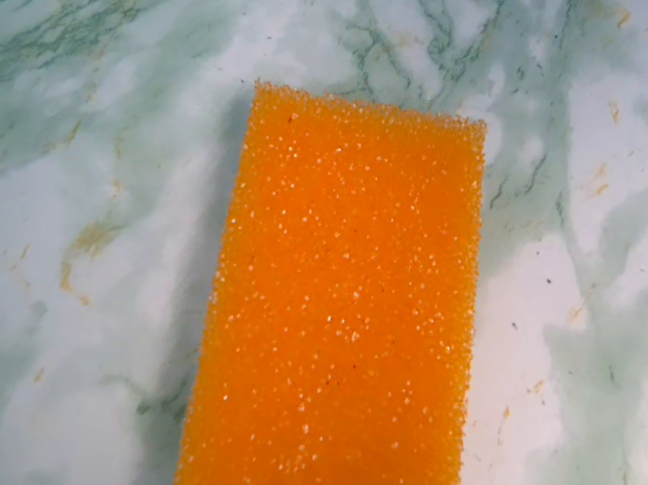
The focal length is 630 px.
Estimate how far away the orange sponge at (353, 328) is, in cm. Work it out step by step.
Real size ≈ 6.8 cm
Edges: (208, 310), (471, 344)
Size in pixels = √((471 − 208)² + (344 − 310)²) = 265 px
Depth = focal length × real size ÷ size in pixels = 630 × 6.8 ÷ 265 = 16.2 cm
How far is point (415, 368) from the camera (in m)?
0.160
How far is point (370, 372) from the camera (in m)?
0.159
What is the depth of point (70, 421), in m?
0.164
